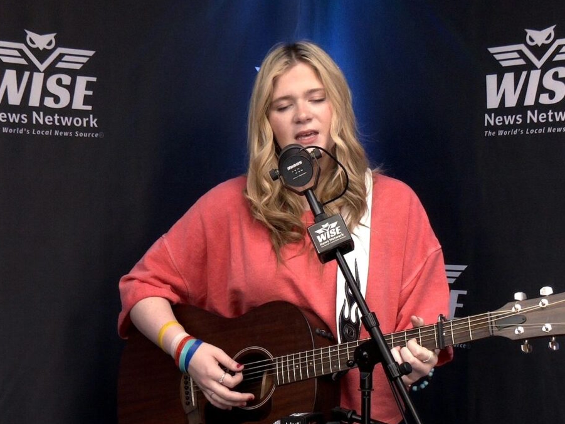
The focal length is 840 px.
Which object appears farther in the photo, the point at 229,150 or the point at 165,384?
the point at 229,150

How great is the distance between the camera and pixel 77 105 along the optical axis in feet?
8.80

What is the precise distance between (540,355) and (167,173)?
1342 millimetres

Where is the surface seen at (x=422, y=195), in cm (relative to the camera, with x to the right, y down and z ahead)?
(48, -6, 290)

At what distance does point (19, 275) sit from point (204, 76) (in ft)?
3.06

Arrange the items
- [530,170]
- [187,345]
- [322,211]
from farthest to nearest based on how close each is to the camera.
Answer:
[530,170]
[187,345]
[322,211]

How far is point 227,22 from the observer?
302cm

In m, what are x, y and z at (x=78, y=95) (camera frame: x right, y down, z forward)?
(-0.65, -0.37, 2.69)

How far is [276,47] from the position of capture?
92.4 inches

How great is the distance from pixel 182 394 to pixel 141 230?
731 millimetres

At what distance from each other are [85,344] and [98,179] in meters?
0.53

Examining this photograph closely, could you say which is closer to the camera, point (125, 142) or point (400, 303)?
point (400, 303)

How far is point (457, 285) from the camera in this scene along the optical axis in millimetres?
2786

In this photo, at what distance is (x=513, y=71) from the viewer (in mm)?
2674

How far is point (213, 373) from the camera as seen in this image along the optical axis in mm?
2041

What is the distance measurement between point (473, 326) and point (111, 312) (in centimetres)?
139

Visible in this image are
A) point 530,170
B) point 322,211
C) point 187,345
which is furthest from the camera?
point 530,170

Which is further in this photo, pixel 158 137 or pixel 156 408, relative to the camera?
pixel 158 137

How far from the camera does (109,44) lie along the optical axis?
2.75 meters

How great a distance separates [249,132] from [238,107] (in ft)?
2.34

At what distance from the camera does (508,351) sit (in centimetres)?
266

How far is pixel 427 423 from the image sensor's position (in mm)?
2821

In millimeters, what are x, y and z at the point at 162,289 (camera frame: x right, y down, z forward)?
(-332, 214, 2307)
